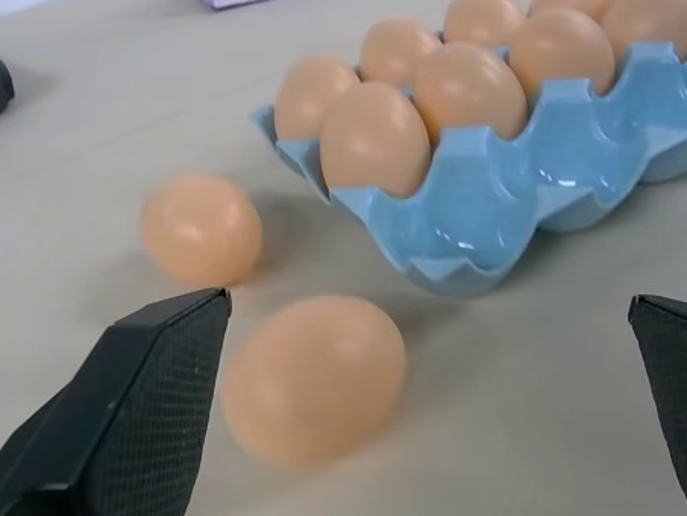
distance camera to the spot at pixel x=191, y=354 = 9 centimetres
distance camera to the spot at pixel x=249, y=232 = 20 centimetres
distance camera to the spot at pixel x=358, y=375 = 14 centimetres
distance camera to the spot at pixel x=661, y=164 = 21 centimetres
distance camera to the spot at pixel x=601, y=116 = 20 centimetres
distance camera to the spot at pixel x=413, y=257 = 18 centimetres
